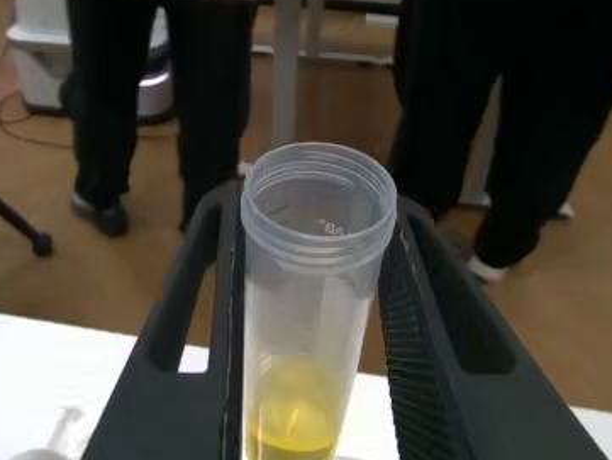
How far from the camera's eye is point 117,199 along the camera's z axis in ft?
4.922

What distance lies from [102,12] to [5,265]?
27.85 inches

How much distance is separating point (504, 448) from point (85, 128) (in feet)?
4.674

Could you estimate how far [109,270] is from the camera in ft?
4.636

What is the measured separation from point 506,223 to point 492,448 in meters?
1.266

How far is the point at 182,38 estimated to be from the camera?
3.701 ft

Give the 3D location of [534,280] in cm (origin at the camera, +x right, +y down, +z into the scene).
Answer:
(59.8, 13.4, 148.8)

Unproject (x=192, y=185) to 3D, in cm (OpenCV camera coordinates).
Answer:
(-28.0, -10.8, 133.6)

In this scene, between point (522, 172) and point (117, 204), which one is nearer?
point (522, 172)

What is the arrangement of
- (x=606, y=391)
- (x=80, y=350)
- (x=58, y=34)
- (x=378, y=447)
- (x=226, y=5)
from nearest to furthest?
(x=378, y=447) < (x=80, y=350) < (x=226, y=5) < (x=606, y=391) < (x=58, y=34)

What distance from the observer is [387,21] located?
9.535 feet

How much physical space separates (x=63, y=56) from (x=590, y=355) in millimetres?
1814

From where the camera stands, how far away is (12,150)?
1.803 metres

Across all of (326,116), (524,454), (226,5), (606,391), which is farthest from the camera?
(326,116)

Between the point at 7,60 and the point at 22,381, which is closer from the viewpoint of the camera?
the point at 22,381

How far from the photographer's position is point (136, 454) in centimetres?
7.2

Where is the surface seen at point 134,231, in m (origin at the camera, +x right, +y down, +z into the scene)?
(-0.488, 0.005, 1.536)

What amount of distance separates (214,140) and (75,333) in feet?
2.990

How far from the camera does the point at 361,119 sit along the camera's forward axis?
210.9 centimetres

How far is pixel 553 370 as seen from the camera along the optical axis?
49.95 inches

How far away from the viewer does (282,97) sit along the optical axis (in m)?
1.561

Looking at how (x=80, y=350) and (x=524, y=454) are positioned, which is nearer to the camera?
(x=524, y=454)

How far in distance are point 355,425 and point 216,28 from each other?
95.0cm
